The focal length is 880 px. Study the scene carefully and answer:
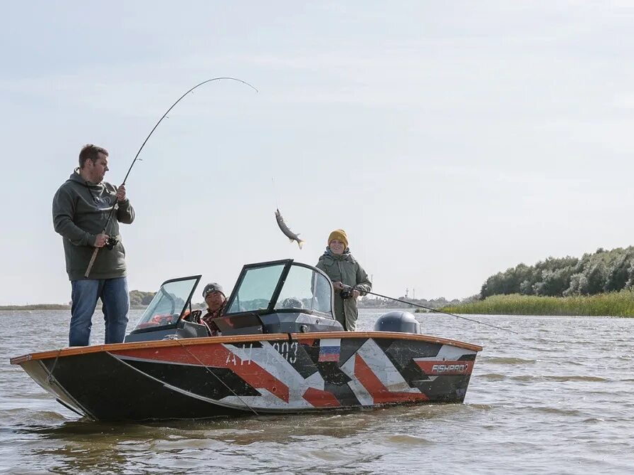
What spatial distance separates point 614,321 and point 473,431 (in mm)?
27358

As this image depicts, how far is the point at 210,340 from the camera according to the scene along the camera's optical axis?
266 inches

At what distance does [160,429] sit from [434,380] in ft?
9.30

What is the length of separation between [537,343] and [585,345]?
1328 millimetres

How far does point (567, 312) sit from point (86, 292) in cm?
3488

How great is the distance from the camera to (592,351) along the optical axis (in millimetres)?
16330

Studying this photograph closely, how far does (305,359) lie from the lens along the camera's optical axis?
7.28 m

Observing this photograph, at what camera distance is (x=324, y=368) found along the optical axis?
7.46 metres

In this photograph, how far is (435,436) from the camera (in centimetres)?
677

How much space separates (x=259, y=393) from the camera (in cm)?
718

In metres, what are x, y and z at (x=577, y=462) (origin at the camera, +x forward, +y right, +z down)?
(5.78, 1.71, 1.48)

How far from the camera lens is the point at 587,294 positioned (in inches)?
2184

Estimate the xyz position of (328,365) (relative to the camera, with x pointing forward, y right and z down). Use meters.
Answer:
(7.47, 0.10, 1.09)

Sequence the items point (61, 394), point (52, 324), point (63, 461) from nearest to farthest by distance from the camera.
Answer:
1. point (63, 461)
2. point (61, 394)
3. point (52, 324)

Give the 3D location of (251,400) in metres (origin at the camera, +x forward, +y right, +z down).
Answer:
(7.17, -0.54, 1.34)

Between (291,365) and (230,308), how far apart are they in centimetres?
85

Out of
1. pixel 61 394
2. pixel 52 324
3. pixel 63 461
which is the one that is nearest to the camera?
pixel 63 461

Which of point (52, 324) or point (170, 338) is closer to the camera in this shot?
point (170, 338)

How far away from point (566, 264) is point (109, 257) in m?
62.5

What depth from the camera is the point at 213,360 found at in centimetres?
683

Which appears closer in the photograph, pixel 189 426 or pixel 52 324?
pixel 189 426

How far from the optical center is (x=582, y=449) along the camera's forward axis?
6260 mm
